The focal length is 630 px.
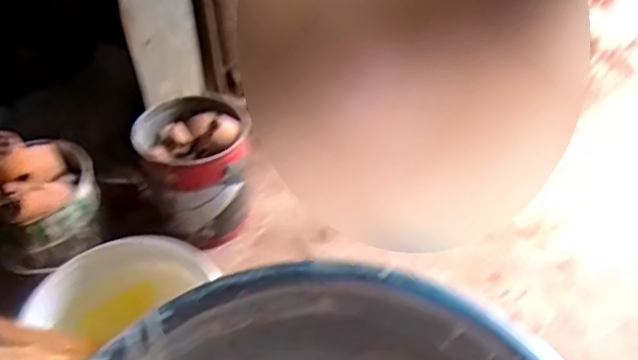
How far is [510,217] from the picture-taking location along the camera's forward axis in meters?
1.712

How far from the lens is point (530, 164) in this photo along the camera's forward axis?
69.10 inches

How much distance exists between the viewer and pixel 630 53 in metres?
2.394

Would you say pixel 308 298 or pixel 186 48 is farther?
pixel 186 48

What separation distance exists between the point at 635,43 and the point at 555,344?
1436 mm

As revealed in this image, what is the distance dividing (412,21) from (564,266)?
3.250ft

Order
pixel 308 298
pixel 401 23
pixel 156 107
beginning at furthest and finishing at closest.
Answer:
pixel 401 23 → pixel 156 107 → pixel 308 298

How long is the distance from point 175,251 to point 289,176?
1.049 m

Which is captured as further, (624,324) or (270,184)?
(270,184)

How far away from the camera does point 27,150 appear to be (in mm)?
1469

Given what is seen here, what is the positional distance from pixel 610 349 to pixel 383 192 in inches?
28.62

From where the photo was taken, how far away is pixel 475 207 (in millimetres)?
1770

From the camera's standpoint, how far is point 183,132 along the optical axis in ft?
5.488

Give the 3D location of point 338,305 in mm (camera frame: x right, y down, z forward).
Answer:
(22, 144, 723)

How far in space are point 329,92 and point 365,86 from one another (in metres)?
0.124

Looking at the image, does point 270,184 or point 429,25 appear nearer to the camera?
point 270,184

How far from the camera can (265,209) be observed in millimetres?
1888

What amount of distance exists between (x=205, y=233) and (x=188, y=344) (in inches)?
41.33

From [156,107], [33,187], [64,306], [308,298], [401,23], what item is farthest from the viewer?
[401,23]

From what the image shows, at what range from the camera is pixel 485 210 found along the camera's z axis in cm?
174.4

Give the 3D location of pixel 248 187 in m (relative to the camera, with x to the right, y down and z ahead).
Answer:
(-0.217, 0.024, 1.924)

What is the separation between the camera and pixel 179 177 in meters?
1.606

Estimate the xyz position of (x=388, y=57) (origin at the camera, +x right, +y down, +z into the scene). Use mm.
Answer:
(242, -428, 2187)
